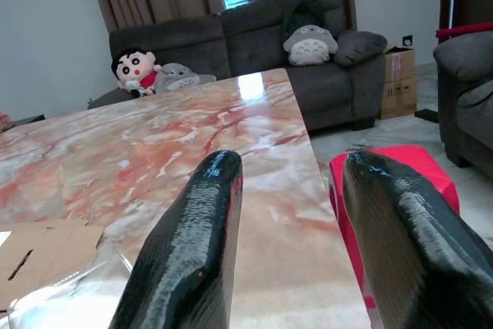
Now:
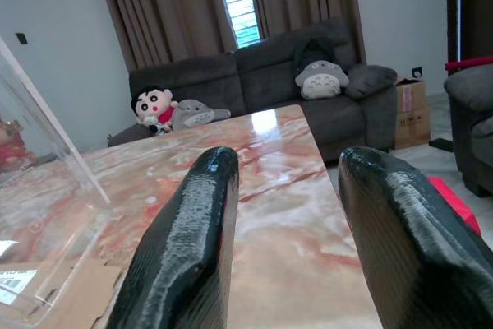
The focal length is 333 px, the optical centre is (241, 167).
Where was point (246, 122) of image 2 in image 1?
[229, 85]
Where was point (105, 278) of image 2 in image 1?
[69, 243]
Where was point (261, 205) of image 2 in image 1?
hidden
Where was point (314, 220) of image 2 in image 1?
[291, 185]
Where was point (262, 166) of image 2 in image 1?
[241, 130]
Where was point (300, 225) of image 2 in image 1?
[276, 190]
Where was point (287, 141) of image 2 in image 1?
[270, 104]
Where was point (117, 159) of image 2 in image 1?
[92, 122]
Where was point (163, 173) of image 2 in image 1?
[138, 136]
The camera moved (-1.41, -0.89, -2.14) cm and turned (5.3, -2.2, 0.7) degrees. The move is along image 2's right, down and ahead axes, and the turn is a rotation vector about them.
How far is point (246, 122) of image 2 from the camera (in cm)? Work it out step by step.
Match in image 1: (229, 85)
Lens distortion: small
With the camera's turn undone = (229, 85) rotated by (-5.3, 2.2, -0.7) degrees = (241, 117)
Parallax in x = 241 - 246 = -5 px, too small to triangulate
Depth by eye ≈ 87.6 cm
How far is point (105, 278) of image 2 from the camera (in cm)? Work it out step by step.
Match in image 1: (69, 243)
Lens distortion: small
With the camera's turn undone = (69, 243) rotated by (-5.3, 2.2, -0.7) degrees = (82, 276)
Parallax in x = 82 - 105 = -23 px
Pixels from centre = 82 - 241 = -159 px
Depth = (focal length × move right - pixels from centre × move ahead) / parallax = (333 × (-1.41) - (-159) × (-2.14)) / (-23) = (-469.53 - 340.26) / (-23) = -809.79 / (-23) = 35.2 cm
